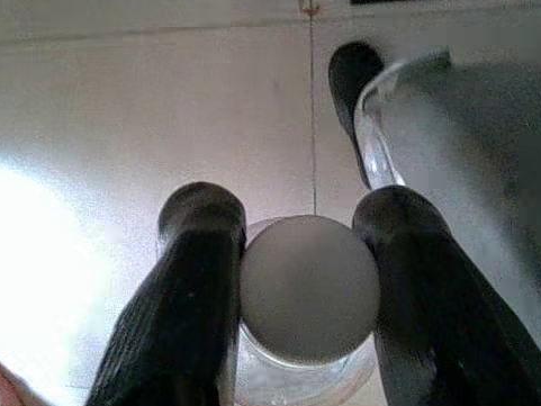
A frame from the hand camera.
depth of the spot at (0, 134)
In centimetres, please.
69.5
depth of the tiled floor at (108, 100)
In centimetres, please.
64.8
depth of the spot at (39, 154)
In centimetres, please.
69.2
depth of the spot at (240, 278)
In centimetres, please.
8.2
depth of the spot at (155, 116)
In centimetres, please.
64.3
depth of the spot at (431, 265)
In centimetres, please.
7.0
